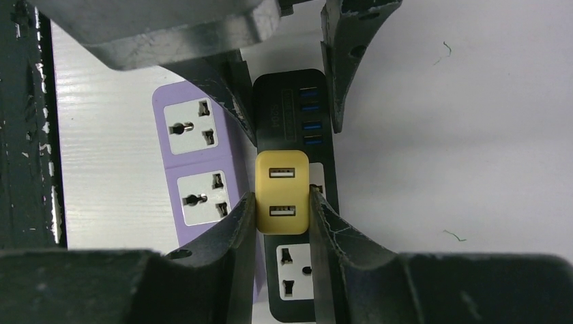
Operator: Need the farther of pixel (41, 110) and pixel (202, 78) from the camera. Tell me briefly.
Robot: That's pixel (41, 110).
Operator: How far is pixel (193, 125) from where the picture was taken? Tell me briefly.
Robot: The camera is 20 cm from pixel (193, 125).
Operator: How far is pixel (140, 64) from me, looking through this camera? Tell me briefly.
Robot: The camera is 6 cm from pixel (140, 64).
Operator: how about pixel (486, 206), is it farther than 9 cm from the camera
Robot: yes
